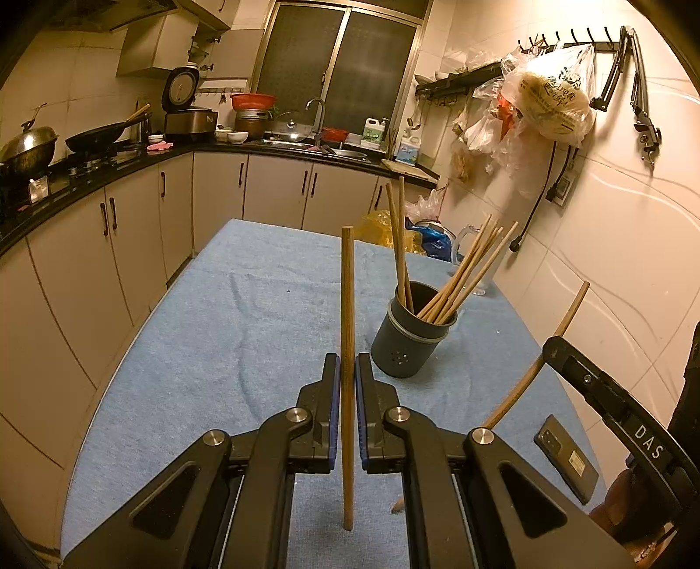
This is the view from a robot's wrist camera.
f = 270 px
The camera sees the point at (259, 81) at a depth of 147.2 cm.
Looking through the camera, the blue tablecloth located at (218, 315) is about 34.3 cm away.
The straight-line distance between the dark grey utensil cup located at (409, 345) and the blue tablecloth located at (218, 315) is 25.5 cm.
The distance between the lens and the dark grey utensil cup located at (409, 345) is 30.2 cm.
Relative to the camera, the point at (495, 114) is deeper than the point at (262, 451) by 64.8 cm.
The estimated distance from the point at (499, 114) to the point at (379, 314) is 86.3 cm.
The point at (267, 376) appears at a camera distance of 28.9 cm.
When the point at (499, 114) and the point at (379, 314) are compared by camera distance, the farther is the point at (499, 114).
